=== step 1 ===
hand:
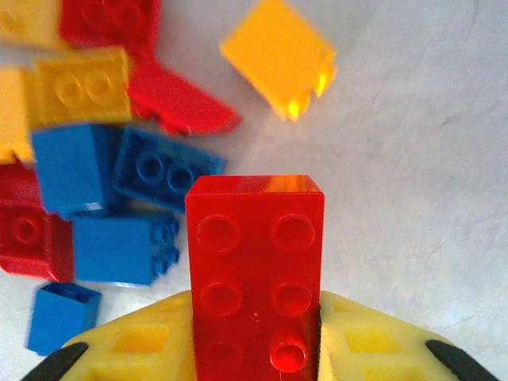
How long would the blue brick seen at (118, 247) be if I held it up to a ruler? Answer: 50mm
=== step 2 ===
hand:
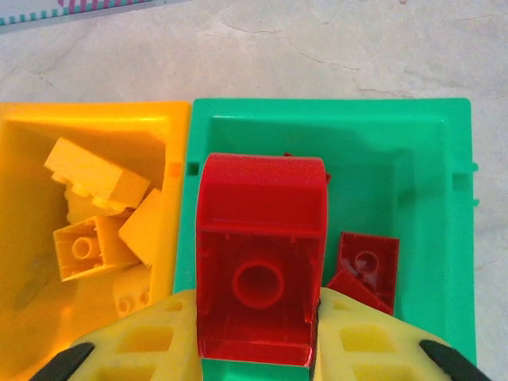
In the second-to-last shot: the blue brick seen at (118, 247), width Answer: 32mm
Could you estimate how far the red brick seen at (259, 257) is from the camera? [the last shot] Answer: 76mm
